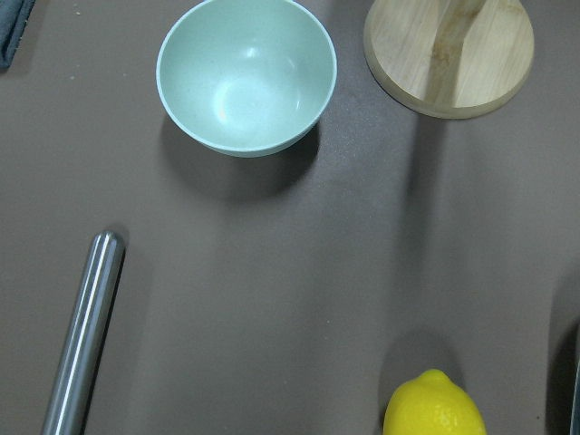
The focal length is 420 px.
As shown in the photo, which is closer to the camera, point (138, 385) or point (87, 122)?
point (138, 385)

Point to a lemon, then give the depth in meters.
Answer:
(435, 409), 0.255 meters

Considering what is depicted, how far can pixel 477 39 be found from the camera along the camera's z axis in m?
0.366

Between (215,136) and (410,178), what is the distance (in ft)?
0.539

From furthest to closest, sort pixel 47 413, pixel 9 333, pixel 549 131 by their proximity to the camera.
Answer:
pixel 549 131, pixel 9 333, pixel 47 413

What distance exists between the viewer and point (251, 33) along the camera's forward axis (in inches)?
13.91

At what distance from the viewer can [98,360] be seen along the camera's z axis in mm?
317

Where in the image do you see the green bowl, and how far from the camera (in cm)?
[246,76], 36.6 cm

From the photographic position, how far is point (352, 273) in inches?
13.01

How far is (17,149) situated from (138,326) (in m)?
0.189

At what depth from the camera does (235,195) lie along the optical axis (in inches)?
13.66

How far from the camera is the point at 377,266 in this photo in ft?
1.087

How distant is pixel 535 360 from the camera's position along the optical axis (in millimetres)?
313

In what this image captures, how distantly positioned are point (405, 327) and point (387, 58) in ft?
0.742

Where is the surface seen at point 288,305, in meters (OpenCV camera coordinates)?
(-0.002, 0.070, 0.325)

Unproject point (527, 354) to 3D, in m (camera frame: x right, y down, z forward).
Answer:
(0.178, 0.104, 0.314)

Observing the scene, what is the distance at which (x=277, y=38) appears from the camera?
351 mm

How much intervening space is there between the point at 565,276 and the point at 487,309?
0.068 metres

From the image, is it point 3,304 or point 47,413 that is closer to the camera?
point 47,413
